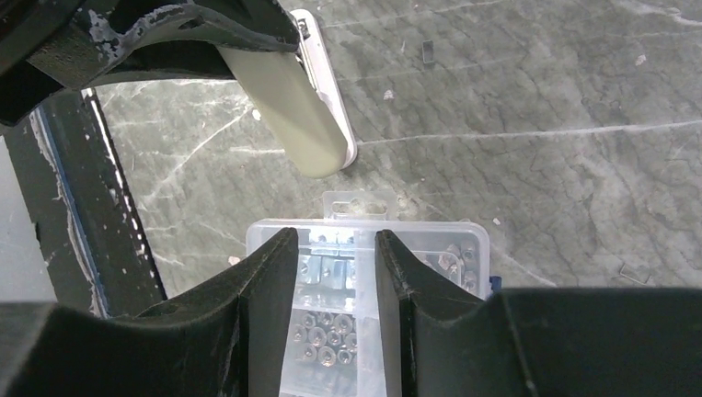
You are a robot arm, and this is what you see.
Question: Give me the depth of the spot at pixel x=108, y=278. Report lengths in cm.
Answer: Around 33.6 cm.

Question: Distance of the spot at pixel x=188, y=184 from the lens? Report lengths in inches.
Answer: Its depth is about 11.9 in.

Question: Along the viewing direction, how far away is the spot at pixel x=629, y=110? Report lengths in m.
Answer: Looks like 0.200 m.

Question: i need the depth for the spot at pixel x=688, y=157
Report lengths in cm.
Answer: The spot at pixel x=688, y=157 sits about 19.3 cm away.

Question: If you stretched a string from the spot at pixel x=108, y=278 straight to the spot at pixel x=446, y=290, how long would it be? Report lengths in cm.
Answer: Looks like 34.0 cm.

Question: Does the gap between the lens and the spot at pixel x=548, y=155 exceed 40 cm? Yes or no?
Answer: No.

